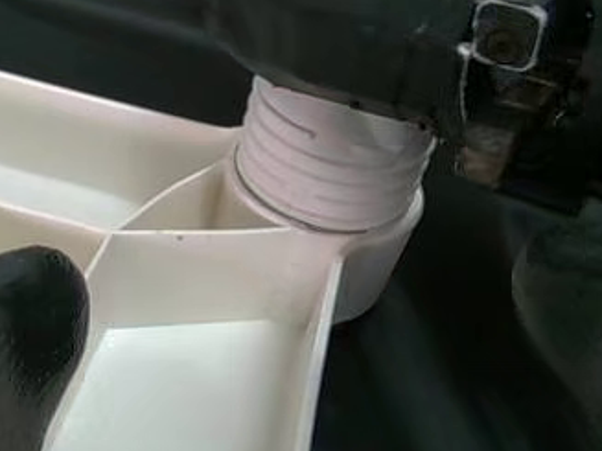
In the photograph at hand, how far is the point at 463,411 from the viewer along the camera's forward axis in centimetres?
20.4

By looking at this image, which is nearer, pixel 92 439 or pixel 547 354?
pixel 547 354

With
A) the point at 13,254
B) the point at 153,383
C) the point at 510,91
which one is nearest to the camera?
the point at 13,254

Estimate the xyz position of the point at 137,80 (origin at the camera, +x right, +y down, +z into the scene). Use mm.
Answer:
(-63, -56, 279)

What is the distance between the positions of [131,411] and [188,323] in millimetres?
26

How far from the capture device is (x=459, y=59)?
0.115 m

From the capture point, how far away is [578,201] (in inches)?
5.20

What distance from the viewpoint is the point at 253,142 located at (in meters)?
0.174

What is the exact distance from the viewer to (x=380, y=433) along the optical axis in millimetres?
191

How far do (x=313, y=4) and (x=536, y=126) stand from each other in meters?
0.043

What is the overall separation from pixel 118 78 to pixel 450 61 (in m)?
0.189

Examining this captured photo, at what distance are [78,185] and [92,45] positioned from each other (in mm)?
104

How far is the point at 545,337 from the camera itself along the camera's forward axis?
0.313 feet

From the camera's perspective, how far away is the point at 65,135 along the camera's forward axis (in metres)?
0.200

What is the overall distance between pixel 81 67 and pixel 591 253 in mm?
230

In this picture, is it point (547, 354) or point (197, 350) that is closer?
point (547, 354)

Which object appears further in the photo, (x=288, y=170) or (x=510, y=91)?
(x=288, y=170)

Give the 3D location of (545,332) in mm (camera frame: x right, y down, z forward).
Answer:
(30, 13, 95)

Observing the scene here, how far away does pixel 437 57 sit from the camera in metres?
0.116

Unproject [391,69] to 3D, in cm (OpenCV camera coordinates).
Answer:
(1.5, -2.6, 12.1)

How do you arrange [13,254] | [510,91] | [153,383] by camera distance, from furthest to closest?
[153,383] > [510,91] > [13,254]

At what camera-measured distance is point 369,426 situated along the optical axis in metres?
0.191
